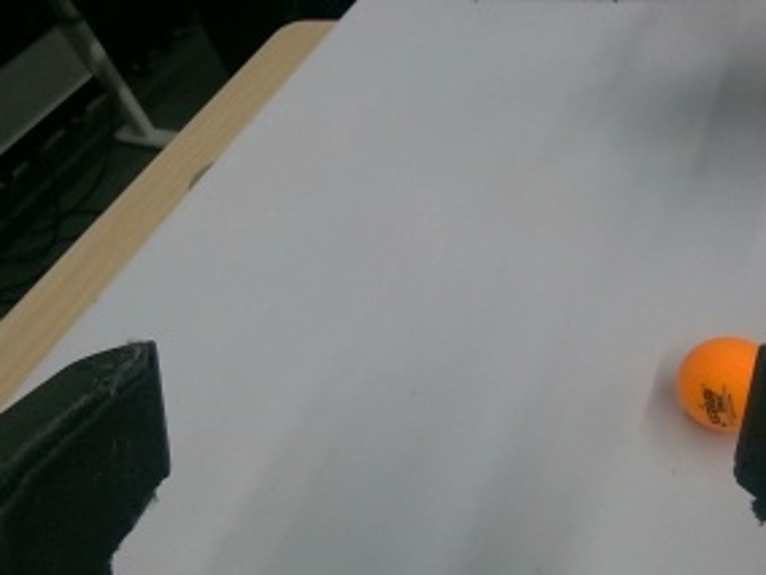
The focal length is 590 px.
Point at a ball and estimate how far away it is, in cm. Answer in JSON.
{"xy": [718, 381], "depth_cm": 23.7}
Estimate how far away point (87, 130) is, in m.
2.026
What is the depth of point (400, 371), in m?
0.320
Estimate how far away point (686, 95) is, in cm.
40.0
